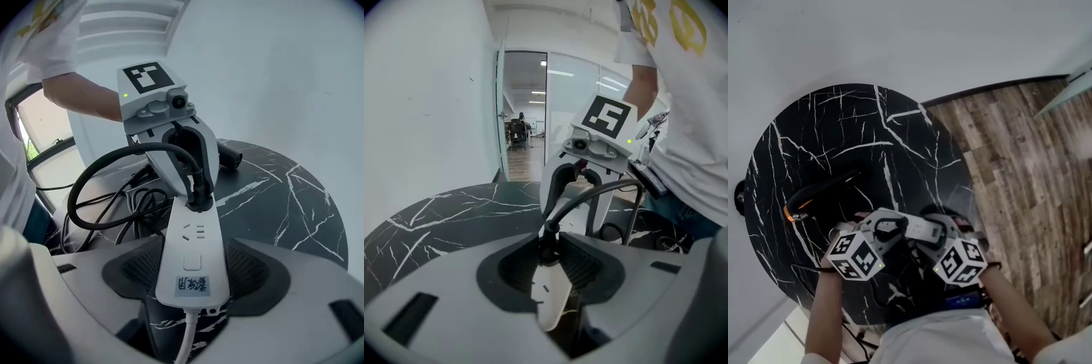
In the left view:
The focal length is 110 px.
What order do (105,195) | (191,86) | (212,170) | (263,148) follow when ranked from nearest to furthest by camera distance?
1. (212,170)
2. (105,195)
3. (263,148)
4. (191,86)

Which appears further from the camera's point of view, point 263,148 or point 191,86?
point 191,86

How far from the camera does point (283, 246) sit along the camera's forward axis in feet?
0.271

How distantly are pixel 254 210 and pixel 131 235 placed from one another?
179 mm

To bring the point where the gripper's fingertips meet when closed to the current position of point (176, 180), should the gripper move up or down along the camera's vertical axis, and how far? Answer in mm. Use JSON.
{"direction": "up", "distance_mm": 56}

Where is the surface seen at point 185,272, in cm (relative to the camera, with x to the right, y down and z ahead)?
(0.1, 6.8, 6.6)

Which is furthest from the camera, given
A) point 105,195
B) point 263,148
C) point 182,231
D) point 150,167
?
point 263,148

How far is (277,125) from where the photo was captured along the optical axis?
32.5 centimetres

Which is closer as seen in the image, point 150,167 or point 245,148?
point 150,167

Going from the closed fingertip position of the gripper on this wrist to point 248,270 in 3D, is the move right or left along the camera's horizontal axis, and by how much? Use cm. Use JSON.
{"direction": "right", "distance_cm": 3.3}

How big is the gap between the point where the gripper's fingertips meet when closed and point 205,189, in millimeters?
51

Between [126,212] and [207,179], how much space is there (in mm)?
145

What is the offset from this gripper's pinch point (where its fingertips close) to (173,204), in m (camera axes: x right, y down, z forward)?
(-0.016, -0.027, 0.026)

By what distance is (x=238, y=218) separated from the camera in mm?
131

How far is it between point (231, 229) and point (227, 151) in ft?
0.591

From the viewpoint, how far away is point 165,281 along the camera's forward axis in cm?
6.3

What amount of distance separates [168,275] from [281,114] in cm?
59.3

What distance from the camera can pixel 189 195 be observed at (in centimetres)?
10.9

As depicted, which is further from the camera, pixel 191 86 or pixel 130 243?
pixel 191 86

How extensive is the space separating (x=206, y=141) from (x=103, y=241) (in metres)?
0.195

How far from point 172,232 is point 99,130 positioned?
3.210 ft

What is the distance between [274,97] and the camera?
287mm

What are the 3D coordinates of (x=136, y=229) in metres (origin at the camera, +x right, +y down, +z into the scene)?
(-0.060, 0.061, 0.128)

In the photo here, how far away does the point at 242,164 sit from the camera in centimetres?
27.0

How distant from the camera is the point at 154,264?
7.2 centimetres

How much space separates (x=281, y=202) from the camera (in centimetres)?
13.9

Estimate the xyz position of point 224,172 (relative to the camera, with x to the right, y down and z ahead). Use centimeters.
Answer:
(10.1, -2.3, 24.3)
